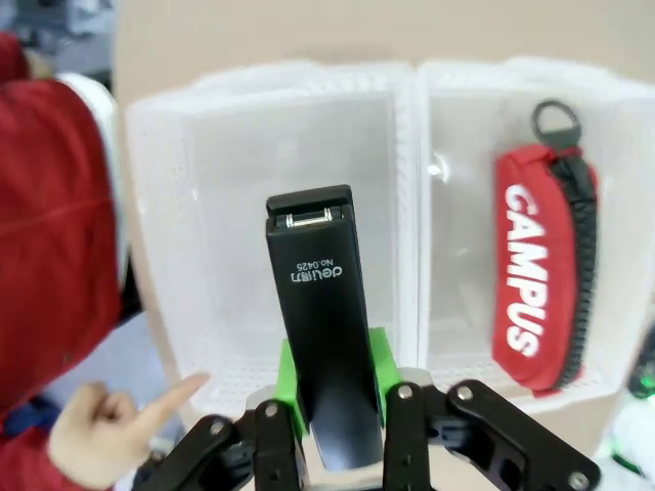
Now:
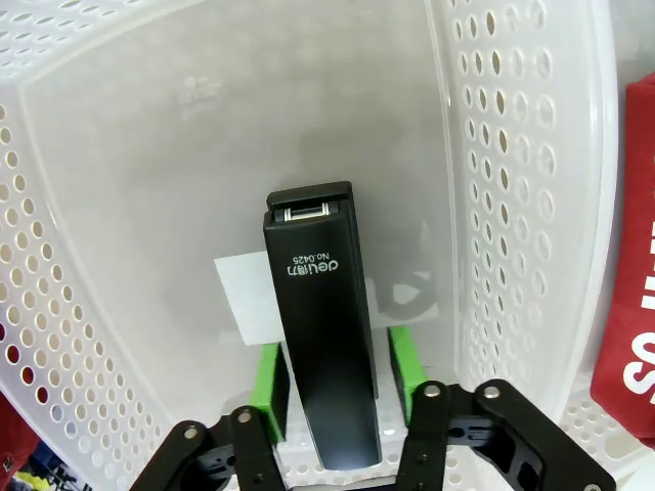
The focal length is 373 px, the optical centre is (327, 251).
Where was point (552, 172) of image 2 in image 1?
[409, 192]
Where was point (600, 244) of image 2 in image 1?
[422, 217]
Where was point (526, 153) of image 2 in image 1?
[405, 186]
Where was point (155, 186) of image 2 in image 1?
[254, 187]
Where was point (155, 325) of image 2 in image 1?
[234, 259]
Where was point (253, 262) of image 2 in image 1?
hidden
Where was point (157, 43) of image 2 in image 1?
[266, 122]
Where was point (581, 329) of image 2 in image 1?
[422, 255]
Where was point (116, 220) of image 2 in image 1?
[229, 199]
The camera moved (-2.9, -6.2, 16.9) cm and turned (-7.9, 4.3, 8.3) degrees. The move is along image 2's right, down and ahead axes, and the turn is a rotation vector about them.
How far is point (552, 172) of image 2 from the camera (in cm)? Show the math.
Match in image 1: (409, 192)
Lens distortion: too large to triangulate
Depth by eye ~ 8.3 cm
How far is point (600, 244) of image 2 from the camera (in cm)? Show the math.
Match in image 1: (422, 217)
Lens distortion: too large to triangulate
Depth by eye ~ 7.5 cm
